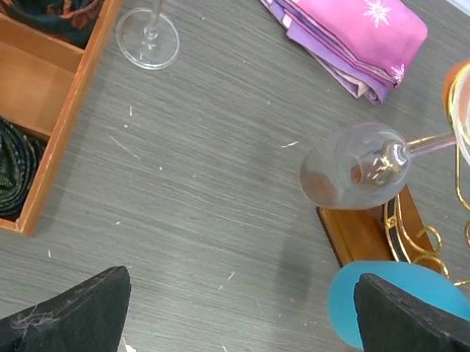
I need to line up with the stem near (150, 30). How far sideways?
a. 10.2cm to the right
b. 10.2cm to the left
b
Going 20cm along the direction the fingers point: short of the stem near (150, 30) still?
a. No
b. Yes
b
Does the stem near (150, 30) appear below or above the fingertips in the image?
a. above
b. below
a
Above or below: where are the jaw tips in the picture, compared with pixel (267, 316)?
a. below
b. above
b
